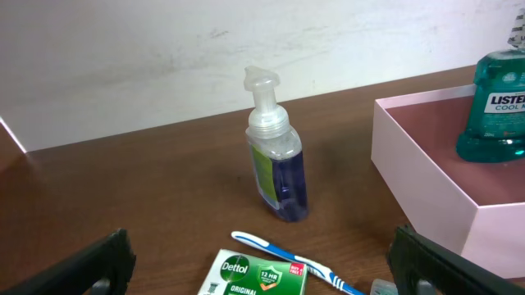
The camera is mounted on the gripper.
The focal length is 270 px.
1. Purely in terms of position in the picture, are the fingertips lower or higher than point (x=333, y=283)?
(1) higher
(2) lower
1
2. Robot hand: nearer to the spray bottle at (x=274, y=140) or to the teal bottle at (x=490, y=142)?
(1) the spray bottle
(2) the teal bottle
1
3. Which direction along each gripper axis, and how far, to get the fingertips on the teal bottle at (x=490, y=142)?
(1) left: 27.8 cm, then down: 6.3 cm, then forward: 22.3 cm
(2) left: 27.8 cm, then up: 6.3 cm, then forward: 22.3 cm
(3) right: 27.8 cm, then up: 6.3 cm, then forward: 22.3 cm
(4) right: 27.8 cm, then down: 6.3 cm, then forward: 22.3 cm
4
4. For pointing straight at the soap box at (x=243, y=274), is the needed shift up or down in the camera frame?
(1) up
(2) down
2
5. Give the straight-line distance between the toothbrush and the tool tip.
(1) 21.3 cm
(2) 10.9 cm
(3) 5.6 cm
1
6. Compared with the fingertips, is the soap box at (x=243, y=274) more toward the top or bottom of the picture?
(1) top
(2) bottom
2
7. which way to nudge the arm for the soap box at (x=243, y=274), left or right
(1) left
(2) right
1
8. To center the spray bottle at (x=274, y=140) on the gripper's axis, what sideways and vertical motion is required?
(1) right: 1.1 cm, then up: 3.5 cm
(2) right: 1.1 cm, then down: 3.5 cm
2
